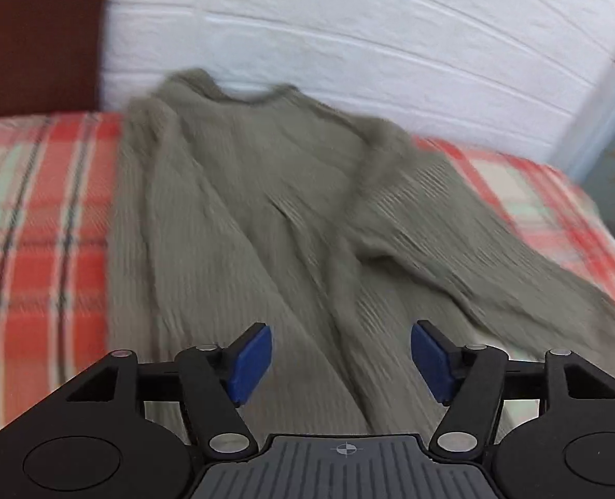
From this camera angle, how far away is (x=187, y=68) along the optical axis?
33.6 cm

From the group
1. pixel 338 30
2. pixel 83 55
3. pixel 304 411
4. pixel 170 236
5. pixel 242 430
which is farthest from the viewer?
pixel 338 30

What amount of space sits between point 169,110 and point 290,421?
0.254m

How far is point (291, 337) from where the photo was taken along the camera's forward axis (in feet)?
0.666

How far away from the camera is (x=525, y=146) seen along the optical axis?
556 mm

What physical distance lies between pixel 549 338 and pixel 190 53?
41.9 cm

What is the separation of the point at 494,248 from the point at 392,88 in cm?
22.7

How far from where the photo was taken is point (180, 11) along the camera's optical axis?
290 mm

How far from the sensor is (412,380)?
211 millimetres

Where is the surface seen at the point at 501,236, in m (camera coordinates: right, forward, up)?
(0.179, 0.325, 0.011)

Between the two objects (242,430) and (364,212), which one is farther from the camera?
(364,212)

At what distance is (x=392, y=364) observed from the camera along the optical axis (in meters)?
0.214

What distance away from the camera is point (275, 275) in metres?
0.233

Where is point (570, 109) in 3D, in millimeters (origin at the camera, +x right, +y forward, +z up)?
(441, 513, 237)

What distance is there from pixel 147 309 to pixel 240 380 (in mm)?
118

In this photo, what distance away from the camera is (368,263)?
0.868 feet

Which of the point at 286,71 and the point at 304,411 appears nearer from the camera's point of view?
the point at 304,411

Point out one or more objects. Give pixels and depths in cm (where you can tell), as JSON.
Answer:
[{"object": "white wall", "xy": [354, 0], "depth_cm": 32.6}, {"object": "bed", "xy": [7, 218]}, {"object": "sweater", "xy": [245, 218], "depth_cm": 26.1}]
